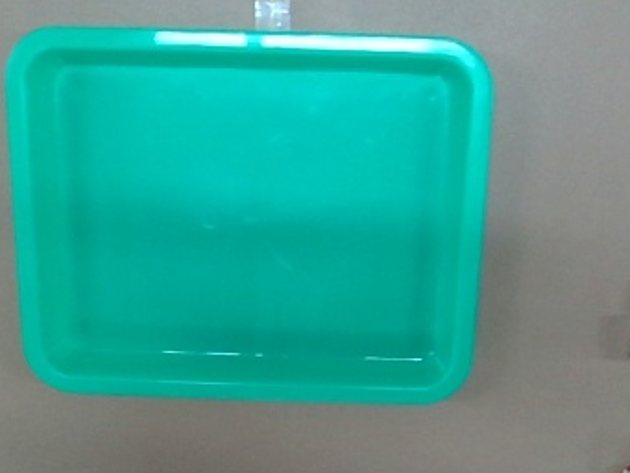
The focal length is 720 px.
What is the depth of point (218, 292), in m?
0.550
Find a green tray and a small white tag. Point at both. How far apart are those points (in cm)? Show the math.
Green tray: at (255, 220), depth ≈ 53.6 cm
Small white tag: at (270, 10), depth ≈ 50.2 cm
Offset across the image ≈ 14.7 cm
Depth offset = 53.6 - 50.2 = 3.4 cm
Total distance = √(offset across the image² + depth offset²) = √(14.7² + 3.4²) = 15.1 cm
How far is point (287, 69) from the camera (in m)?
0.511
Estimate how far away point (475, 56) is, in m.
0.482
